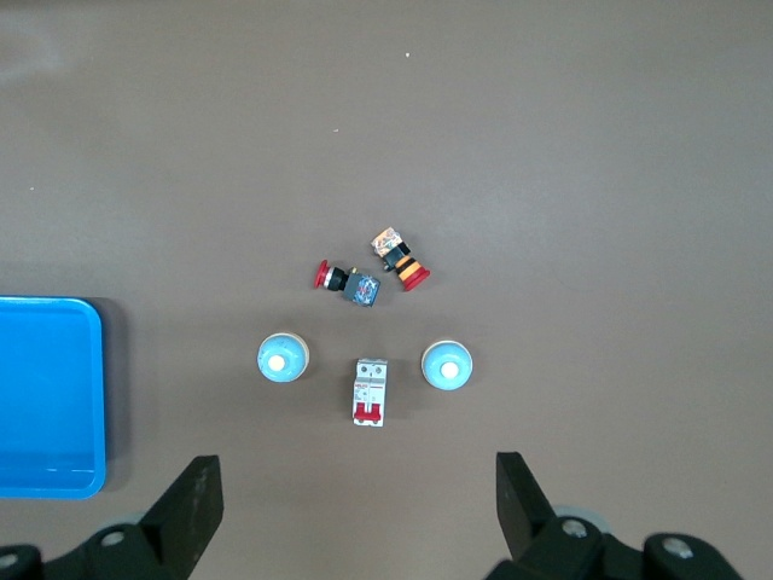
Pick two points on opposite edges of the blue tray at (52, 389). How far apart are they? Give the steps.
Physical span ≈ 25.9 cm
Edge pixels: (53, 299), (53, 498)
Span in the image = 498 - 299 = 199 px
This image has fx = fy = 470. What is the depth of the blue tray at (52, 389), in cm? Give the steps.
Distance = focal length × physical span / span in the image = 470 × 25.9 / 199 = 61.2 cm
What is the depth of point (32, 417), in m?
0.621
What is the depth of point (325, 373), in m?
0.609
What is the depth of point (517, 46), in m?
0.570
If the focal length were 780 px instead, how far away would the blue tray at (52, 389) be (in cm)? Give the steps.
Distance = focal length × physical span / span in the image = 780 × 25.9 / 199 = 101.5 cm
